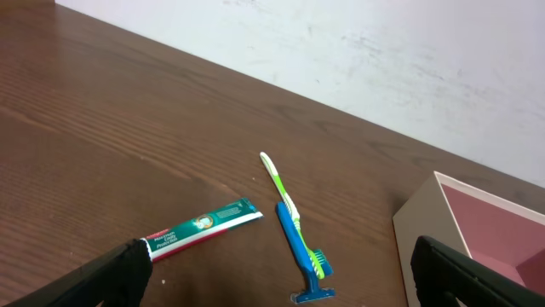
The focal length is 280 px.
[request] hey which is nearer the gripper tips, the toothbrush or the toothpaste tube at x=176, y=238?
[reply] Comparing distances from the fingertips to the toothbrush and to the toothpaste tube, the shorter one belongs to the toothpaste tube.
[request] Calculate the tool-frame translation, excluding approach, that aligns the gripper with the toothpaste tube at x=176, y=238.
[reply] The in-plane displacement from the gripper axis to the toothpaste tube at x=176, y=238 amounts to 8.4 cm left and 9.7 cm down.
